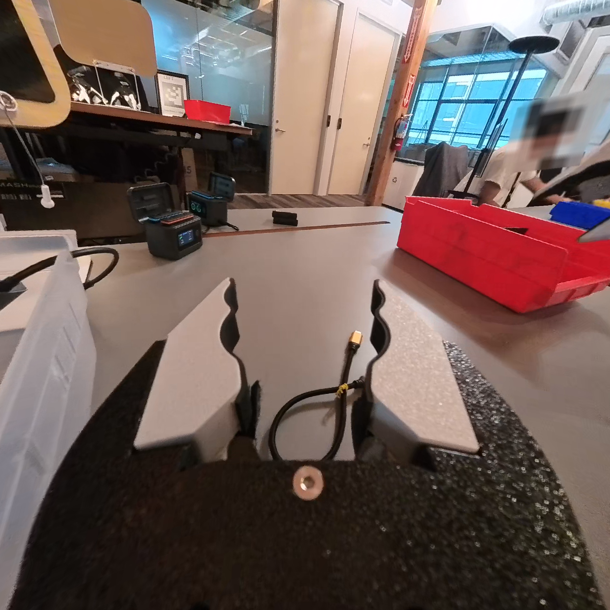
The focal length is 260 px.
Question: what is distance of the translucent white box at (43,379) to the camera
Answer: 10.4 centimeters

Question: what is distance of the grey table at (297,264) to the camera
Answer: 42.3 centimeters

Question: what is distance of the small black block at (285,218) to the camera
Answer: 58.7 centimeters

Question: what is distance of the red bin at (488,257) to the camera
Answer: 39.5 centimeters

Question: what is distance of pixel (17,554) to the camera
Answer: 7.5 centimeters

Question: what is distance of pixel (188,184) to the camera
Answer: 357.2 centimeters

